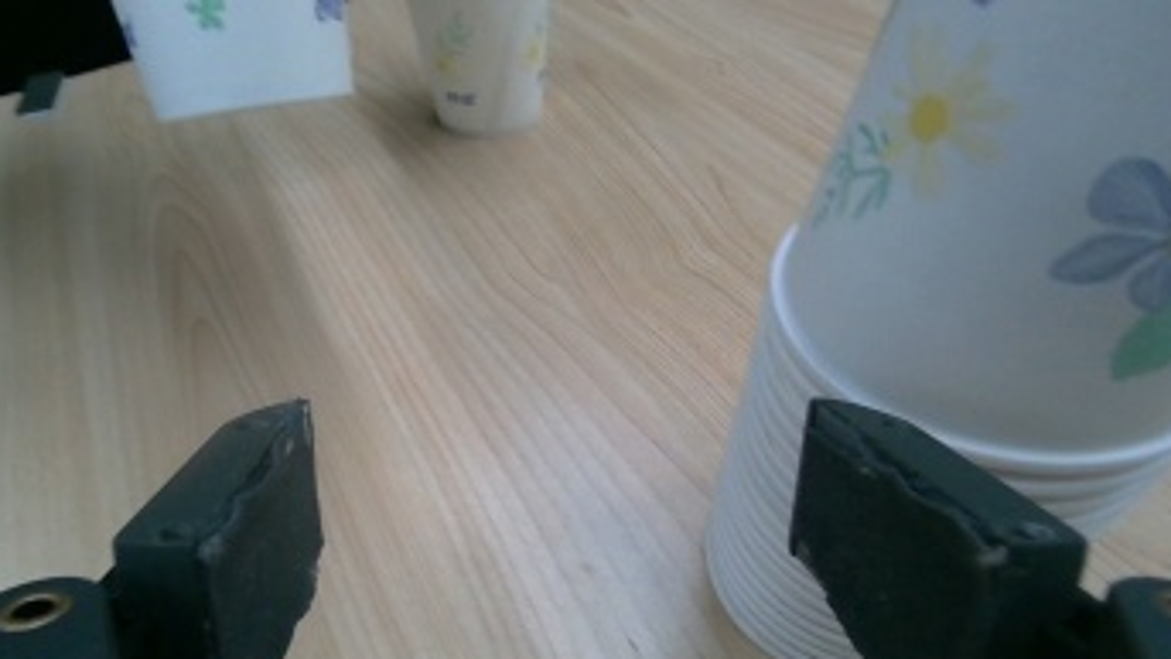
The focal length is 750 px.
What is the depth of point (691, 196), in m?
0.31
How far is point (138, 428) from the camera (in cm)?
25.7
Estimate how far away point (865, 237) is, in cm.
10.9
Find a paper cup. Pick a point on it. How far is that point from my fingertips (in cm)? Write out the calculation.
Where the fingertips would meet: pixel (555, 452), depth ~ 11.2 cm
Paper cup: pixel (479, 35), depth ~ 31.9 cm
Forward = object depth - fingertip depth = 31.9 - 11.2 = 20.7 cm
Right of the fingertips ~ -1.6 cm
Down from the fingertips ~ -16.8 cm
Distance = sqrt(forward**2 + right**2 + down**2) = sqrt(20.7**2 + (-1.6)**2 + (-16.8)**2) = 26.7 cm
